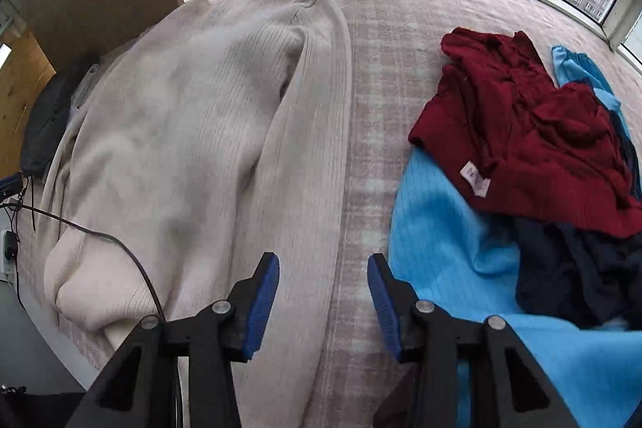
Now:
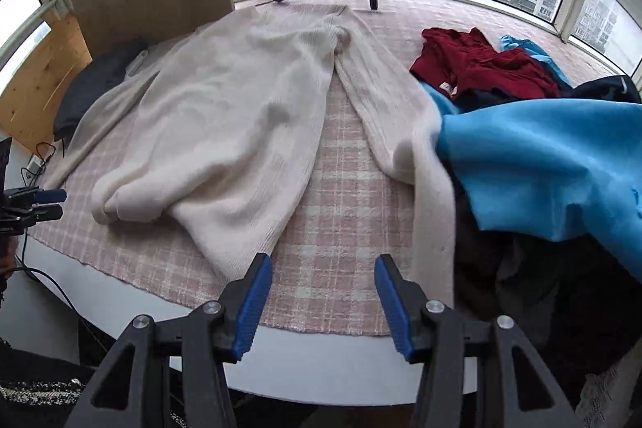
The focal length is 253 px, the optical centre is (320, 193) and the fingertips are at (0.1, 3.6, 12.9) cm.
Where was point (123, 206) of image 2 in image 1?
[66, 314]
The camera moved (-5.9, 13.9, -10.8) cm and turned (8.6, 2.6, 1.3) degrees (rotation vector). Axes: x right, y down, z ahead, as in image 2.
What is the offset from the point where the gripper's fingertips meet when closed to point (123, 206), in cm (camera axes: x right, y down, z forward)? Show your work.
Same point in image 1: (66, 314)
Lens distortion: too large to triangulate
Depth ≈ 20.9 cm
Right of the camera ≈ -21.1 cm
Down from the camera ≈ 1.4 cm
Offset = (right, down, depth) - fingertips = (-21.1, 1.4, 20.9) - (0.1, 3.6, 12.9) = (-21.2, -2.2, 8.0) cm
Between the fingers? no
